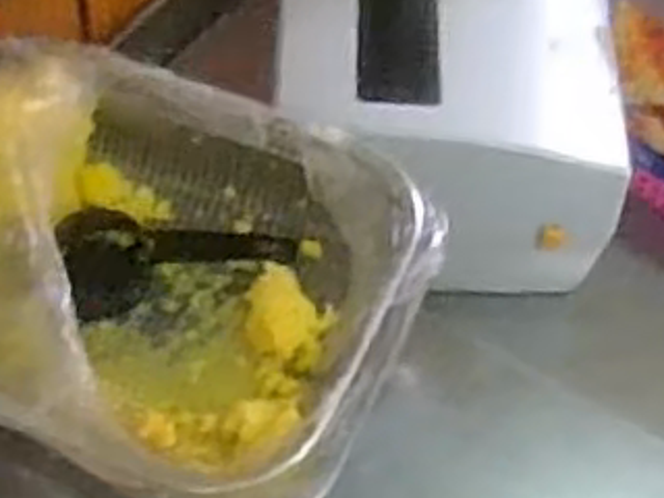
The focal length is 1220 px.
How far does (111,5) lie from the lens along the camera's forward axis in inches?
35.35

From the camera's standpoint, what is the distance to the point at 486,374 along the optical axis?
784mm

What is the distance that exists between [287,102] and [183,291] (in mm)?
133

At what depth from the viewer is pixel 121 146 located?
2.168 ft

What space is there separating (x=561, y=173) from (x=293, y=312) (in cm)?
20.8

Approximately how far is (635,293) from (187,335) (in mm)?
333

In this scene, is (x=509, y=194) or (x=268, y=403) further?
(x=509, y=194)

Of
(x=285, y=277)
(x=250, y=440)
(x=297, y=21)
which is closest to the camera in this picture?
(x=250, y=440)

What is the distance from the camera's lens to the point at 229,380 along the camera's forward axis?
61.2 centimetres

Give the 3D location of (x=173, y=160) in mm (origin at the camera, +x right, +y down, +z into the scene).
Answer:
(-87, -48, 662)

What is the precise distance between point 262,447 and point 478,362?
0.26m

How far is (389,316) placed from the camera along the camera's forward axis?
58.4 cm

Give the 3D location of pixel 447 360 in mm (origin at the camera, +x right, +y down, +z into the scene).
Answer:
(73, 70, 783)

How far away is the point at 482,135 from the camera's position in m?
0.72

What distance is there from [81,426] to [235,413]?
85mm

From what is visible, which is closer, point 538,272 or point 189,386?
point 189,386

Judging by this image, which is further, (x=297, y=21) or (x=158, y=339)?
(x=297, y=21)

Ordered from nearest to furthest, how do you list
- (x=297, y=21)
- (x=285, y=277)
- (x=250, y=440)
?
1. (x=250, y=440)
2. (x=285, y=277)
3. (x=297, y=21)

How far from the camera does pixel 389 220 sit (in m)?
0.62

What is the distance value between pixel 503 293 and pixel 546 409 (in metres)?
0.10

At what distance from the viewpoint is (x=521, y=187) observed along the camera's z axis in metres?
0.74

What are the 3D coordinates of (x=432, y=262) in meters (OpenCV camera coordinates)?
(0.049, 0.007, 0.607)

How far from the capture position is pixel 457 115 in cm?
71.3
